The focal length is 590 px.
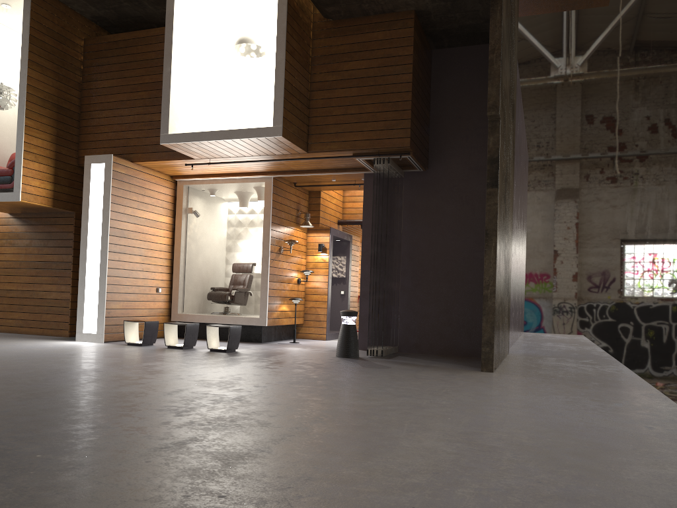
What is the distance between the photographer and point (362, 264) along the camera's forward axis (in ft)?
33.0

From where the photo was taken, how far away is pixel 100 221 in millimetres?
9608

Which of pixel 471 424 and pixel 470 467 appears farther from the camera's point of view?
pixel 471 424

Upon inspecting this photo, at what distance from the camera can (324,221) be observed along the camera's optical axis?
12304mm

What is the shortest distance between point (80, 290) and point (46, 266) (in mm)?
1414

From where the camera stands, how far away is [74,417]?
3851mm

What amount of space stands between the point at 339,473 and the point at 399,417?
1498mm

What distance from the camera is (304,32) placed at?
874 cm

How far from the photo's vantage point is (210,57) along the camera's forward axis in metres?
9.72

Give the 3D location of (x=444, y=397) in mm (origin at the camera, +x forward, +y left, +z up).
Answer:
(5262, -954, -1023)

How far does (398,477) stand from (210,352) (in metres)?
6.22

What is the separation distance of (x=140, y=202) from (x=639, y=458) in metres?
8.99

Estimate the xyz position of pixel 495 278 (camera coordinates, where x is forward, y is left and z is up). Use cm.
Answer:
(737, -198, 6)

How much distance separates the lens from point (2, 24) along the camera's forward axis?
1060 centimetres

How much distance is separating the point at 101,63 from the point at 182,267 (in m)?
3.86

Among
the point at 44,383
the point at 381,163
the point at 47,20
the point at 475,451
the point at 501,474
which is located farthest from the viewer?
the point at 47,20

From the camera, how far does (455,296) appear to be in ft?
31.2

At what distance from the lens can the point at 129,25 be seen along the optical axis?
10792 millimetres

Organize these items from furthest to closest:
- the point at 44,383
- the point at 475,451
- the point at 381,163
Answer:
the point at 381,163 > the point at 44,383 > the point at 475,451

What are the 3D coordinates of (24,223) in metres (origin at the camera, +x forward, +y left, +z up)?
(10.80, 5.80, 1.11)

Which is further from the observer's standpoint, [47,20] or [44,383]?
[47,20]

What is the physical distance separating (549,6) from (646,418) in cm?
1128
